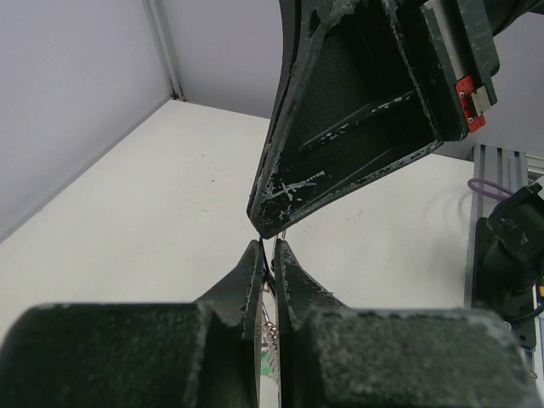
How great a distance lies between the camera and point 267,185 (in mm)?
134

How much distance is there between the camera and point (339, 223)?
0.543 m

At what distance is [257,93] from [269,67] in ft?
0.247

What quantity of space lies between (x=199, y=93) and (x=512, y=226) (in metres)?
0.751

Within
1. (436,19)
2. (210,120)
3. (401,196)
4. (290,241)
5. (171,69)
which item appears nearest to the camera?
(436,19)

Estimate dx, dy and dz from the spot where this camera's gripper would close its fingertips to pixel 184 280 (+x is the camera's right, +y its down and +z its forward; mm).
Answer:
(-129, 90, 338)

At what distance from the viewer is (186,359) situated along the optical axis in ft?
0.102

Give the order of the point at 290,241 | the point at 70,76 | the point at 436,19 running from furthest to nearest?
the point at 70,76 → the point at 290,241 → the point at 436,19

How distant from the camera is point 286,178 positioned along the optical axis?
0.444 ft

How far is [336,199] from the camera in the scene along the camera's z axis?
0.465 ft

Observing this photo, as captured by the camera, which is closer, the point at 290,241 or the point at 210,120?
the point at 290,241

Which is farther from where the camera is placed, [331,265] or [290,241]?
[290,241]

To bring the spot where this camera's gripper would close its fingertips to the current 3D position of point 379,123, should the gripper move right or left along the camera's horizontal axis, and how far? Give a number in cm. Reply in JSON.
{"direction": "right", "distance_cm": 4.4}

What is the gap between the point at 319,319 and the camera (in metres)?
0.034

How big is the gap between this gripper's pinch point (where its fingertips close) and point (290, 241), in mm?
378

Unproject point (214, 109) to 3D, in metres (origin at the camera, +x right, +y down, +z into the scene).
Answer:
(-0.138, -0.235, 0.796)

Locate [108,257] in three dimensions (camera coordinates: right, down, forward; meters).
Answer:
(-0.258, 0.080, 0.521)

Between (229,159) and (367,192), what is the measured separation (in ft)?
0.901

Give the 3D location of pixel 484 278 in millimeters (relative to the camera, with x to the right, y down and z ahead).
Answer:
(290, 97, 452)

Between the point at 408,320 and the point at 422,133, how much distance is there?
11.6 centimetres

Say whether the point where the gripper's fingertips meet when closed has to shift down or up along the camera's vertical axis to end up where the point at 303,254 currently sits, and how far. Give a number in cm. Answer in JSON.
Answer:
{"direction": "down", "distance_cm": 5.4}

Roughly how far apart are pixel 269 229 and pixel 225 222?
425mm

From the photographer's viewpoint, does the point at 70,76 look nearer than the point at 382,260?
No

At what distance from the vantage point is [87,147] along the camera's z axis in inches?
27.35

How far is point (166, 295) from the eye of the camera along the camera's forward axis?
0.473 metres

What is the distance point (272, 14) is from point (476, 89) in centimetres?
63.5

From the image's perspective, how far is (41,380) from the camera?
0.098 feet
